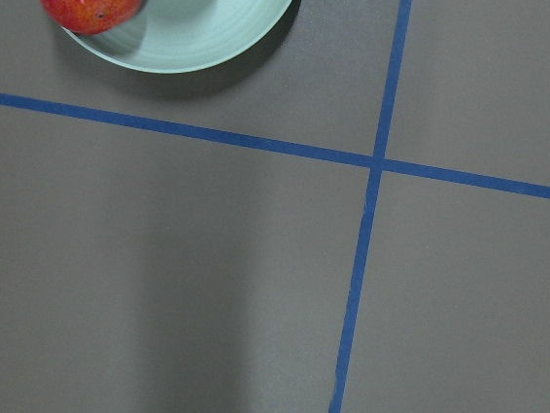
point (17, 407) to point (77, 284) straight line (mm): 123
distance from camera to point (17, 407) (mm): 402
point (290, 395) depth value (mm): 399
